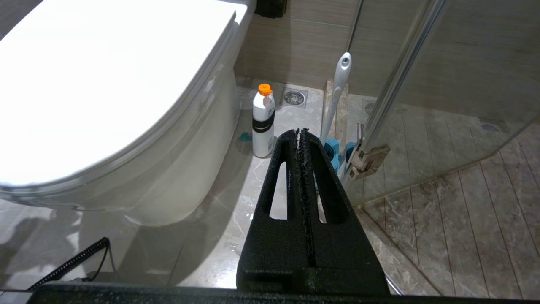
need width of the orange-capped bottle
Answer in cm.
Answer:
Just about 6.4 cm.
